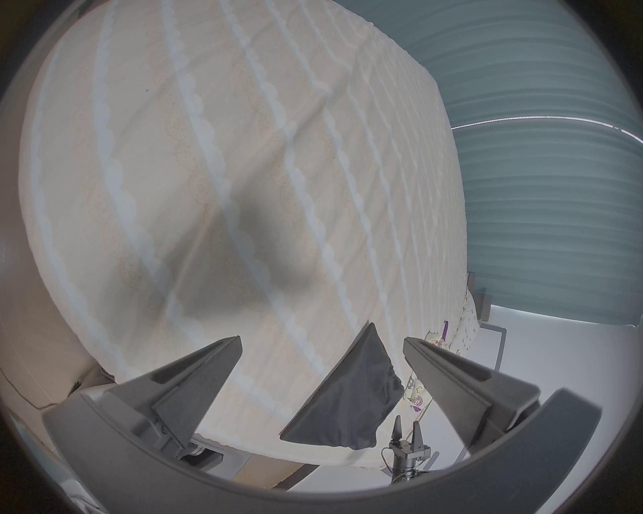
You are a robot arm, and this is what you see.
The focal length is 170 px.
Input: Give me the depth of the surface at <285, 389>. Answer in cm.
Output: 17.4 centimetres.
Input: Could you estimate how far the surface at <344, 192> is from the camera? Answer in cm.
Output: 20.1 centimetres.
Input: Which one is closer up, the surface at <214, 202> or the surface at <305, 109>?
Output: The surface at <214, 202>.
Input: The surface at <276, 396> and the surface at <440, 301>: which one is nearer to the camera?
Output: The surface at <276, 396>.
